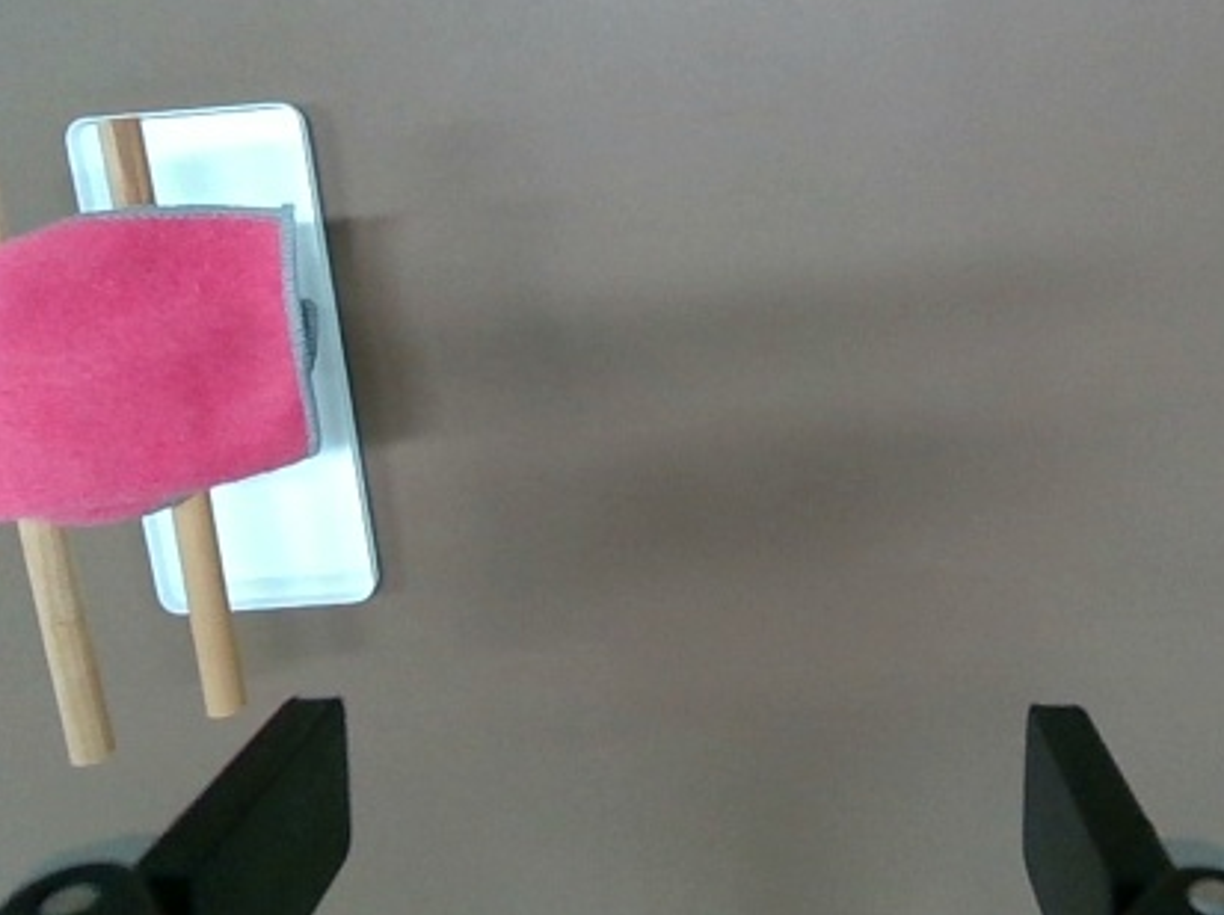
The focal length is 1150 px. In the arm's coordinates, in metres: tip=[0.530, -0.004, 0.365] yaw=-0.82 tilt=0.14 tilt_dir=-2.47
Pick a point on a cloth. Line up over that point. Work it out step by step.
Cloth: at (90, 392)
Where the gripper would land: (751, 239)
Error right in the picture ≈ -0.210 m
Error up in the picture ≈ -0.014 m
Picture right, in the arm's axes = (cos(yaw), sin(yaw)) = (cos(-0.82), sin(-0.82)) = (0.682, -0.731)
Picture up, in the arm's axes = (-sin(yaw), cos(yaw)) = (0.731, 0.682)
Move = error right × picture right + error up × picture up = -0.210 × (0.682, -0.731) + (-0.014) × (0.731, 0.682) = (-0.153, 0.144) m
Goal = tip + move = (0.530, -0.004) + (-0.153, 0.144) = (0.377, 0.140) m
Distance to move = √((-0.153)² + 0.144²) = 0.210 m
Lined up already (within 0.02 m)? 0.210 ≥ 0.02, so no
